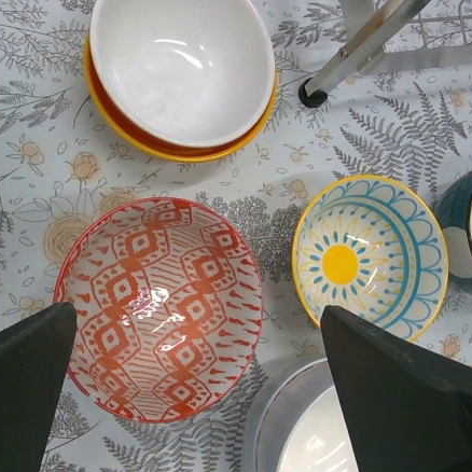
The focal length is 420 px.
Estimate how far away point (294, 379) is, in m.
0.243
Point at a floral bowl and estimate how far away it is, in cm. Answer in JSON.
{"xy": [369, 252], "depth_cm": 33.5}
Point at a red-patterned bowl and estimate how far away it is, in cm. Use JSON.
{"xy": [161, 279], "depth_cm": 26.6}
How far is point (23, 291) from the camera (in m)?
0.287
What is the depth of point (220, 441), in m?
0.311
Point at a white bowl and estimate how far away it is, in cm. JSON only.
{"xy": [184, 67], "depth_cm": 29.8}
